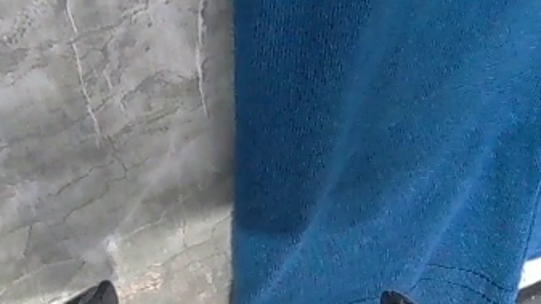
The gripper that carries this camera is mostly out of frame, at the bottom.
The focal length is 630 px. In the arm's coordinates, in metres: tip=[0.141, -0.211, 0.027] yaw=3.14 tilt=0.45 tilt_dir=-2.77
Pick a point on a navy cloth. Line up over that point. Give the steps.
Navy cloth: at (509, 45)
Going straight down, the gripper lands at: (215, 246)
Gap right in the picture ≈ 0.072 m
Gap up in the picture ≈ 0.048 m
Picture right, in the arm's axes = (cos(yaw), sin(yaw)) = (cos(3.14), sin(3.14)) = (-1.000, 0.002)
Picture up, in the arm's axes = (-sin(yaw), cos(yaw)) = (-0.002, -1.000)
Move = gap right · picture right + gap up · picture up = 0.072 · (-1.000, 0.002) + 0.048 · (-0.002, -1.000) = (-0.072, -0.048) m
Goal = tip + move = (0.141, -0.211) + (-0.072, -0.048) = (0.069, -0.259) m
Distance to move = √((-0.072)² + (-0.048)²) = 0.087 m
Lined up before the move (within 0.02 m)? 0.087 ≥ 0.02, so no
